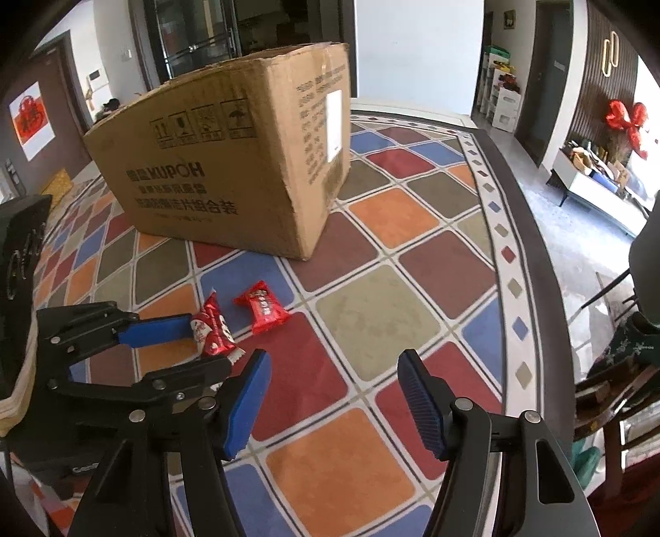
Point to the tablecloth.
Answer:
(371, 318)

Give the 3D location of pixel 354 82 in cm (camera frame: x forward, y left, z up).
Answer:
(98.3, -10.4, 101.6)

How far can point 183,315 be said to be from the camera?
6.03 inches

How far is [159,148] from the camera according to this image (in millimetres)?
126

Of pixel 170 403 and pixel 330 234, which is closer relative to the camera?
pixel 170 403

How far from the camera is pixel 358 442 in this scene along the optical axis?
0.125m

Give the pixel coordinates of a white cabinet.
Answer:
[598,190]

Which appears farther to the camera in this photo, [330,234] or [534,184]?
[534,184]

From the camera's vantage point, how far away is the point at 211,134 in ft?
0.367

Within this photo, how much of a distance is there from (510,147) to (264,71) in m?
3.067

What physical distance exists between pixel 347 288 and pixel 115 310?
168mm

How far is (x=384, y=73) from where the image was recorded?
0.902 m

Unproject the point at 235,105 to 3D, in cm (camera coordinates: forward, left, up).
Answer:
(9.5, 4.8, 8.8)

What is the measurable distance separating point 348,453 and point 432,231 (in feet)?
0.619

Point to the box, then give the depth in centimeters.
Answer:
[231, 165], 13.0 centimeters

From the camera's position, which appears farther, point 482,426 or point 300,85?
point 300,85

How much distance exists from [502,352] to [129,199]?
1.169 feet

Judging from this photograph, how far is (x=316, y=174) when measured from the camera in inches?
6.55

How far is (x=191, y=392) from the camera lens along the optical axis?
10.5cm

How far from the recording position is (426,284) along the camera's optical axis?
0.183 m
